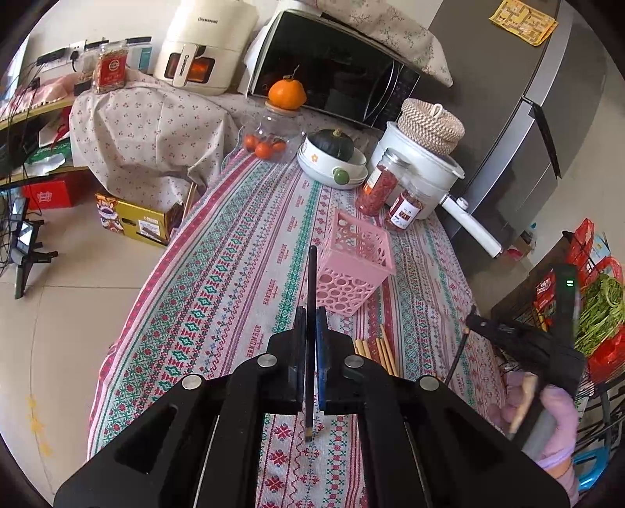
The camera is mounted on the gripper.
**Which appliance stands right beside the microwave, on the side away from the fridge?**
A cream-coloured air fryer

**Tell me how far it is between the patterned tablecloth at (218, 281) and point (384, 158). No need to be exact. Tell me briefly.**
Close to 38cm.

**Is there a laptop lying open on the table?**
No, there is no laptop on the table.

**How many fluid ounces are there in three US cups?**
Three US cups equal 24 US fluid ounces.

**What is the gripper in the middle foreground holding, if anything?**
It appears to be holding a thin, dark stick upright between its jaws.

